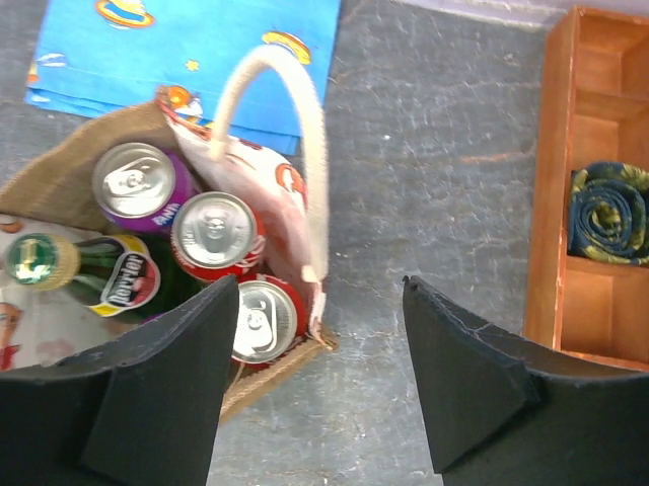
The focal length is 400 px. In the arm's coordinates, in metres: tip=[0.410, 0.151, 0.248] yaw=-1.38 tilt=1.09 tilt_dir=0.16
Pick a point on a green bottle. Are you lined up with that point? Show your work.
Green bottle: pixel (46, 261)
Where the gripper would land if it went straight down: (312, 302)
Offset right in the image ≈ -0.128 m
Offset up in the image ≈ 0.016 m
Image right, in the arm's axes = (cos(yaw), sin(yaw)) = (cos(-1.38), sin(-1.38)) = (0.190, -0.982)
Image up, in the arm's axes = (-sin(yaw), cos(yaw)) = (0.982, 0.190)
Move = offset right * image right + offset up * image up = -0.128 * (0.190, -0.982) + 0.016 * (0.982, 0.190) = (-0.009, 0.129) m
Goal = tip + move = (0.410, 0.151) + (-0.009, 0.129) = (0.401, 0.280) m
Length of the move = sqrt((-0.009)^2 + 0.129^2) = 0.129 m
Lined up (within 0.02 m)? 0.129 >= 0.02, so no
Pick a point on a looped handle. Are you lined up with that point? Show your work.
Looped handle: pixel (309, 131)
Where the gripper would land if it went straight down: (312, 302)
Offset right in the image ≈ -0.005 m
Offset up in the image ≈ 0.061 m
Image right, in the arm's axes = (cos(yaw), sin(yaw)) = (cos(-1.38), sin(-1.38)) = (0.190, -0.982)
Image up, in the arm's axes = (-sin(yaw), cos(yaw)) = (0.982, 0.190)
Move = offset right * image right + offset up * image up = -0.005 * (0.190, -0.982) + 0.061 * (0.982, 0.190) = (0.059, 0.017) m
Goal = tip + move = (0.410, 0.151) + (0.059, 0.017) = (0.469, 0.168) m
Length of the move = sqrt(0.059^2 + 0.017^2) = 0.061 m
Lined up (within 0.02 m)? 0.061 >= 0.02, so no
